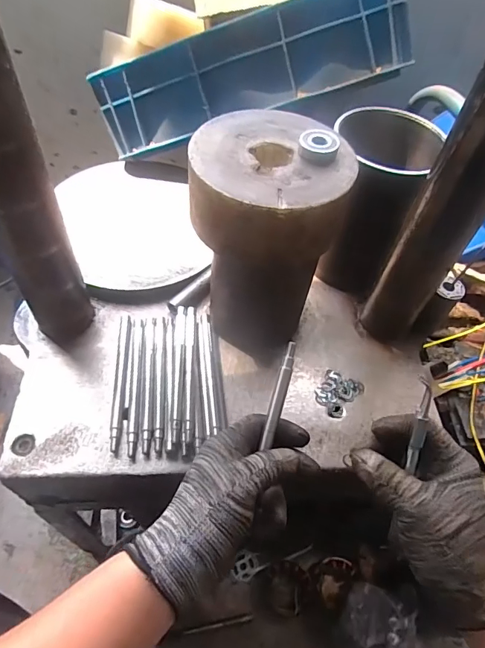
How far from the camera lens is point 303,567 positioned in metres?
0.76

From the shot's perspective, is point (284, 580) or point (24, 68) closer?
point (284, 580)

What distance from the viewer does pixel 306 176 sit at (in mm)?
358

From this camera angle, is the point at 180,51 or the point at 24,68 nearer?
the point at 180,51

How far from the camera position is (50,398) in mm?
456

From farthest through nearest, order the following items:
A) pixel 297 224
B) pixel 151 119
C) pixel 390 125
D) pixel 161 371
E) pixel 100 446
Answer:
pixel 151 119
pixel 390 125
pixel 161 371
pixel 100 446
pixel 297 224

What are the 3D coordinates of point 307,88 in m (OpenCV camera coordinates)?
(0.088, -0.319, 0.576)

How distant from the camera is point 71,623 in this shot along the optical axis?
26.5 centimetres

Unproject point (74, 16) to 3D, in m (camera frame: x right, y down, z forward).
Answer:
(-0.299, -0.548, 0.759)

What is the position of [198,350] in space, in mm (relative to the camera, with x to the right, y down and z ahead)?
(-50, 30, 481)

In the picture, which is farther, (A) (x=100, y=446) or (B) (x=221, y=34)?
(B) (x=221, y=34)

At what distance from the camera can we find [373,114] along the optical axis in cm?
53.8

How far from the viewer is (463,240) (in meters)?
0.40

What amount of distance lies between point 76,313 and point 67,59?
0.61m

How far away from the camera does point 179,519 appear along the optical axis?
0.30m

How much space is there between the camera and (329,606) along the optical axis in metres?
0.70

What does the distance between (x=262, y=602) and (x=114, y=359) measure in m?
0.52

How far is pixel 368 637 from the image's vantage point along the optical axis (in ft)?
2.13

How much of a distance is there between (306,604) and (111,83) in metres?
0.85

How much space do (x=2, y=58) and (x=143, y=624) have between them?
0.38m

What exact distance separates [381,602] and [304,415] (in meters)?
0.40

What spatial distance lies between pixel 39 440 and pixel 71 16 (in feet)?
2.46

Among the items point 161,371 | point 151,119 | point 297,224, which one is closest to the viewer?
point 297,224
